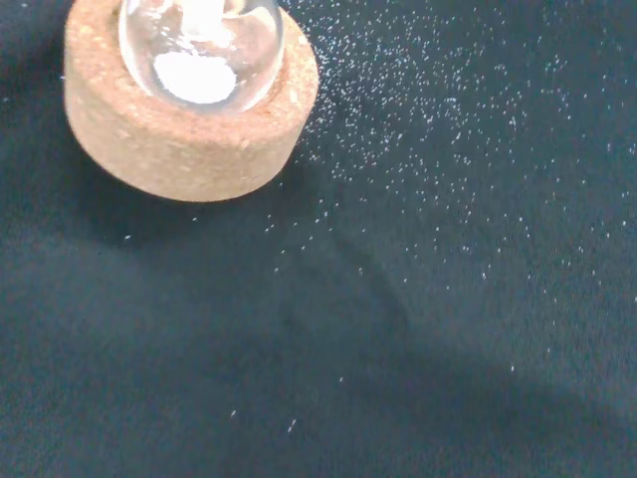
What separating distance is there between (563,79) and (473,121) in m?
0.076

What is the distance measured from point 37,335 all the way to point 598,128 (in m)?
0.261

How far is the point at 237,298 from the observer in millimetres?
182

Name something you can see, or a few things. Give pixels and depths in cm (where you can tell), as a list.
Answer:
- flask bulb (203, 36): 17.5 cm
- cloth (438, 150): 24.8 cm
- cork ring (188, 139)

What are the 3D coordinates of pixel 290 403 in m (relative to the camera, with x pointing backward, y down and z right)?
(-0.170, 0.046, -0.009)

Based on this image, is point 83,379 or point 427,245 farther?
point 427,245

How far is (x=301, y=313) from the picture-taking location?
0.187m

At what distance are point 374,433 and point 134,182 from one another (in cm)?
10.3

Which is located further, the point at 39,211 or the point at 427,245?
the point at 427,245

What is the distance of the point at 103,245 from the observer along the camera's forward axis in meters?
0.176

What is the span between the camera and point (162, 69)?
0.576ft

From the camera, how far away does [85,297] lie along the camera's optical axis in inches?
6.55

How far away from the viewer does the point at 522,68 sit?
30.0cm

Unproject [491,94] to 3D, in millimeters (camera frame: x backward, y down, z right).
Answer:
(-280, -67, 78)

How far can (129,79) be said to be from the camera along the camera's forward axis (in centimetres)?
17.3

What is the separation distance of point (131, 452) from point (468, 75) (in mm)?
216

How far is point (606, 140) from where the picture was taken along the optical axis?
0.293 meters

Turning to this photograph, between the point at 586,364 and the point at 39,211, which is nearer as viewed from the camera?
the point at 39,211
